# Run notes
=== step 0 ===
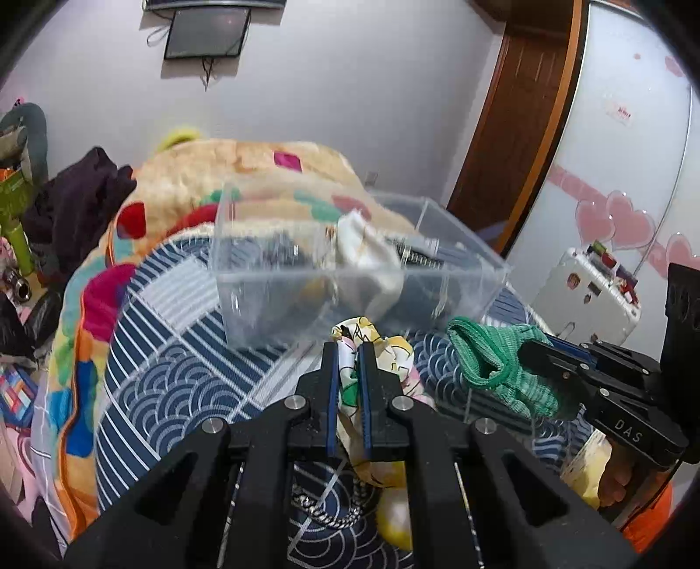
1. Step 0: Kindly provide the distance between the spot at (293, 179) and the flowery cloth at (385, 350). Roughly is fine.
60 cm
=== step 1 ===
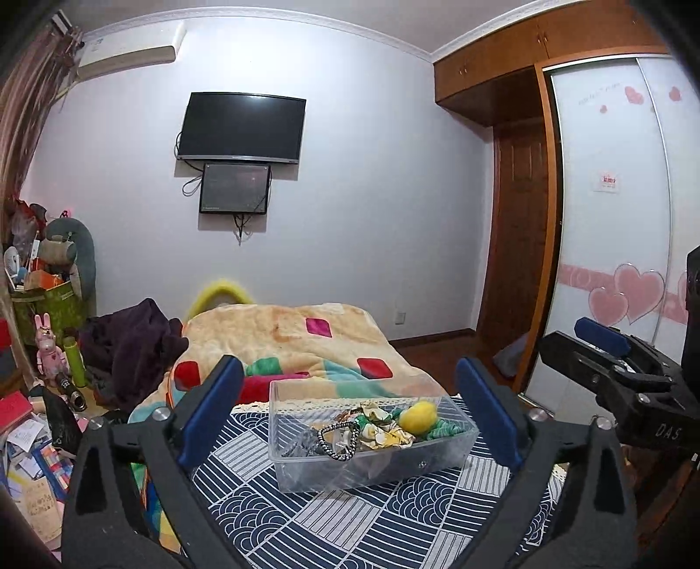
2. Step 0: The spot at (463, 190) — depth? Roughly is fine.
214 cm
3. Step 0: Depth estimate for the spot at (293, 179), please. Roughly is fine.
62 cm
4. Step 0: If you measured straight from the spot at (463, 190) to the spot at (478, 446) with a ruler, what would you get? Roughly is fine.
245 cm
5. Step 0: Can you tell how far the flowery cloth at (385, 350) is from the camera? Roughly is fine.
13 cm
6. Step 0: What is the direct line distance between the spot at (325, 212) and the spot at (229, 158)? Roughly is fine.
43 cm
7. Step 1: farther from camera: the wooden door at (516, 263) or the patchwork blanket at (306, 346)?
the wooden door
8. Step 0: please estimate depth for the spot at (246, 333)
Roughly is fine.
17 cm
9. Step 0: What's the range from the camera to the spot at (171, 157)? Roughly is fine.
57 cm
